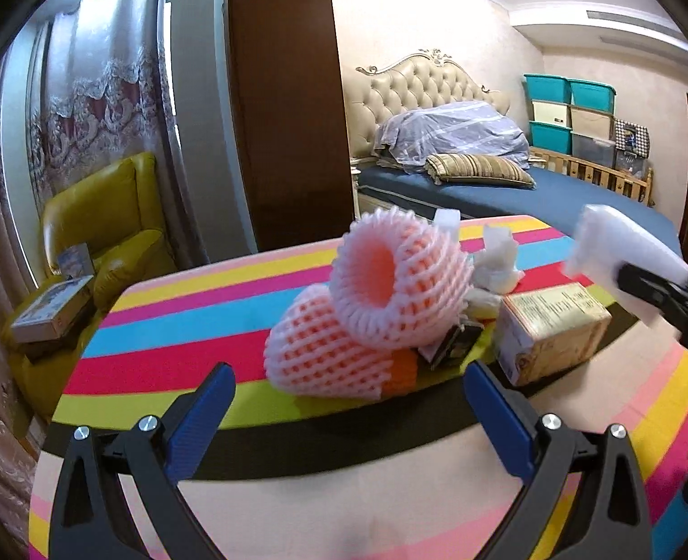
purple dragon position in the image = purple dragon not visible
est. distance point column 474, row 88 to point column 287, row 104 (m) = 2.38
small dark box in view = yes
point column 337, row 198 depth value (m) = 0.71
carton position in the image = column 550, row 333
